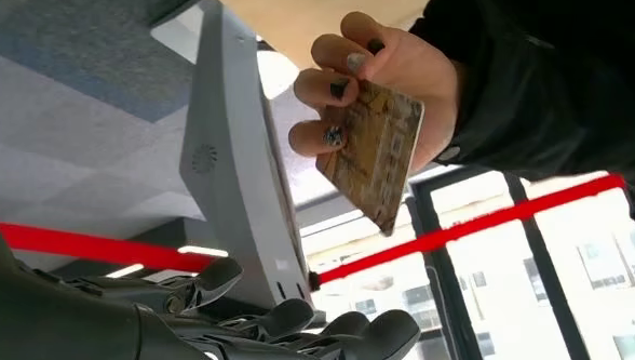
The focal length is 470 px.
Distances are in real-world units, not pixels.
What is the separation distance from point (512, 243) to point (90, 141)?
267.4 cm

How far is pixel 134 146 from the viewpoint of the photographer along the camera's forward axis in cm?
214.6

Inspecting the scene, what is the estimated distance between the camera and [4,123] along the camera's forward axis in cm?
175.6

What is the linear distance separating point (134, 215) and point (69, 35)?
1722 millimetres

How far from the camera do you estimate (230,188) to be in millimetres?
1240

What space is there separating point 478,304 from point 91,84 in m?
2.716

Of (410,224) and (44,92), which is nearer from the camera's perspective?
(44,92)

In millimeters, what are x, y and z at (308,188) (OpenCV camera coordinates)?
(-67, 63, 3219)

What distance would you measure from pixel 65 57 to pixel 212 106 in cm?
60.3

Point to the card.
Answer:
[373, 150]

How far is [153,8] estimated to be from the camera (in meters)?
1.415

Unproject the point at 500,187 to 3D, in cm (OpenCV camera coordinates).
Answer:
(128.7, 5.9, 337.4)

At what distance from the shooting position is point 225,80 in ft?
4.387

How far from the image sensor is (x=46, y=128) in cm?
183.9

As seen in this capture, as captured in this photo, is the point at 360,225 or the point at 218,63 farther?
the point at 360,225

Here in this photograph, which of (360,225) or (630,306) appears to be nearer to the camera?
(630,306)

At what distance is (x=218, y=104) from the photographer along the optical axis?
1.318 m

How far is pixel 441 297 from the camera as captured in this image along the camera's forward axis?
3.225 m
